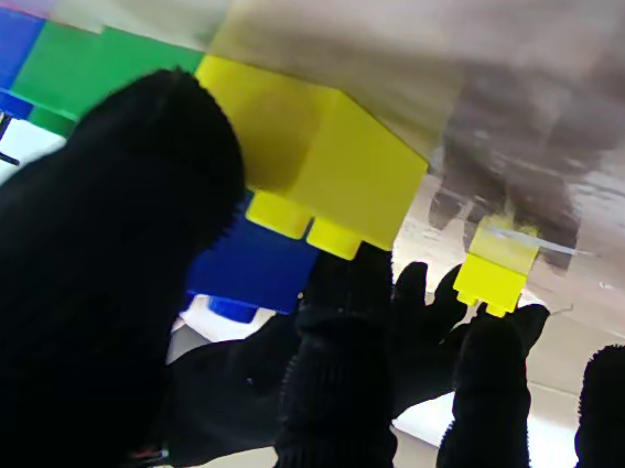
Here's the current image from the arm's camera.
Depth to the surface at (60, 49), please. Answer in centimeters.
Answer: Maybe 14.1 cm.
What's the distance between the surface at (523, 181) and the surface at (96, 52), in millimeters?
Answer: Estimated: 89 mm.
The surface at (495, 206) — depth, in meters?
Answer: About 0.127 m.
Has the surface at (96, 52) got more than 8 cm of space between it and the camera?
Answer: yes
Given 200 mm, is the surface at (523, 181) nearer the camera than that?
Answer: yes
